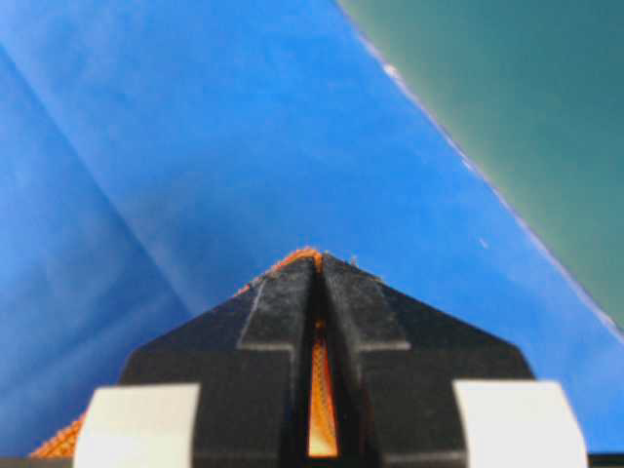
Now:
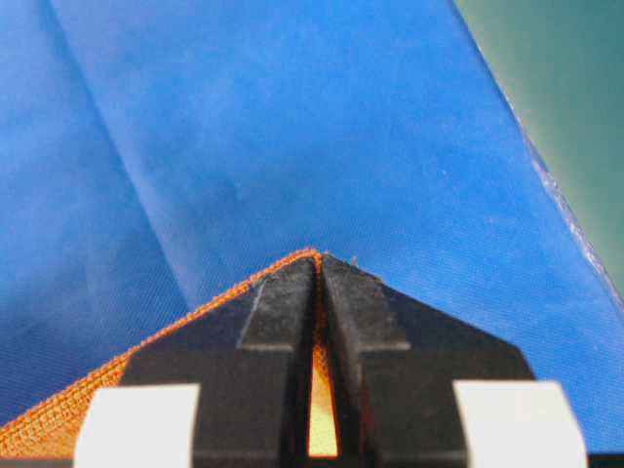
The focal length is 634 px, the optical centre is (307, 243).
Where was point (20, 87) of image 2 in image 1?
out of view
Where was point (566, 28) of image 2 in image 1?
out of view
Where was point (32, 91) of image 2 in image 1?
out of view
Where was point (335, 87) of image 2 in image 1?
out of view
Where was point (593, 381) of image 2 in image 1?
[417, 185]
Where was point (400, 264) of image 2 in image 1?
[245, 122]
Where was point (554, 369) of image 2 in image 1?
[384, 180]
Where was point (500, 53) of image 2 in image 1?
out of view
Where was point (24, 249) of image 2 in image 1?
out of view
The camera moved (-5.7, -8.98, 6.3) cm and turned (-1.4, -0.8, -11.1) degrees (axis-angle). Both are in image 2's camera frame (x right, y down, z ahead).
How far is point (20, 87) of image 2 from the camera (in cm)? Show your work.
In image 1: out of view, so can't triangulate
Estimated depth ≈ 28.1 cm
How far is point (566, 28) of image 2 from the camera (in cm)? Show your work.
In image 1: out of view, so can't triangulate
Estimated depth ≈ 33.1 cm
